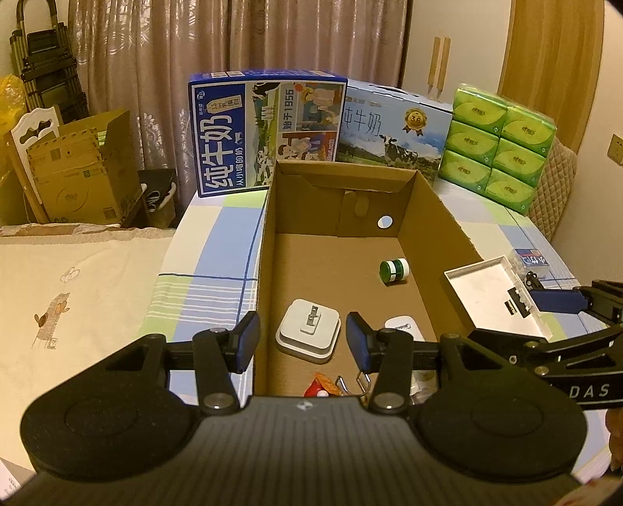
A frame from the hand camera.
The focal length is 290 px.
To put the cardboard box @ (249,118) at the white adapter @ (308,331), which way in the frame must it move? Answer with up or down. down
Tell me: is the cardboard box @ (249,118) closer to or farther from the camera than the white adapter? farther
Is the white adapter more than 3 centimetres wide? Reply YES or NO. YES
